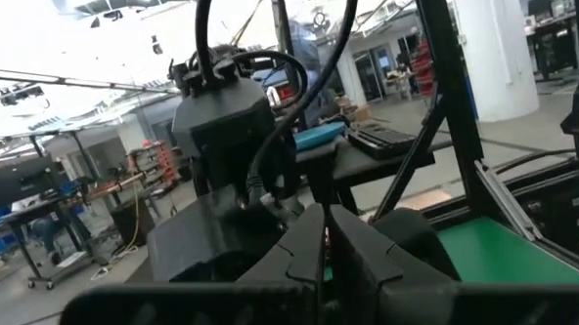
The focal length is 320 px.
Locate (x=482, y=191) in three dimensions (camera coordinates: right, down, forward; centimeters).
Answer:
(33.2, 5.0, 53.3)

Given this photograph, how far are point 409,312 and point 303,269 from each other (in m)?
0.022

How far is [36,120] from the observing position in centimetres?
446.3

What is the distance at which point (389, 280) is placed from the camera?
58mm

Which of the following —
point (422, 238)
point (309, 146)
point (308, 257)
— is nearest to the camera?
point (308, 257)

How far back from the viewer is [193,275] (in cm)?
15.4

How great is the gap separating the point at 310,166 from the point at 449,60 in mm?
552

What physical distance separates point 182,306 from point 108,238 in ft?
15.264

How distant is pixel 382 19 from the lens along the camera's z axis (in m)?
4.729

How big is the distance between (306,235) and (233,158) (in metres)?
0.128

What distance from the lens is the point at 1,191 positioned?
11.012ft

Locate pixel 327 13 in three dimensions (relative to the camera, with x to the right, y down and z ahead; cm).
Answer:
(56.5, -223.8, 470.2)

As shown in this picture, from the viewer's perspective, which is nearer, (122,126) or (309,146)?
(309,146)

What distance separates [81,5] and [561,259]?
3.901m

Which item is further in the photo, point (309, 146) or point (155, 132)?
point (155, 132)

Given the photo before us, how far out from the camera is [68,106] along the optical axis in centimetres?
459.4

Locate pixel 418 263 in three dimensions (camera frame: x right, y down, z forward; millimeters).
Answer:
(27, 21, 65)

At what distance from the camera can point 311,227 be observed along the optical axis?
0.276 ft

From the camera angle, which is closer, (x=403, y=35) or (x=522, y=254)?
(x=522, y=254)

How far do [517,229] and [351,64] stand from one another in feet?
15.171

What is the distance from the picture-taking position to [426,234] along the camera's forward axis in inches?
6.48

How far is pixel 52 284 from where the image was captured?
11.513 ft

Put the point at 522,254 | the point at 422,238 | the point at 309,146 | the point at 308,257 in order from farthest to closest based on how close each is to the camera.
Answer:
the point at 309,146 → the point at 522,254 → the point at 422,238 → the point at 308,257
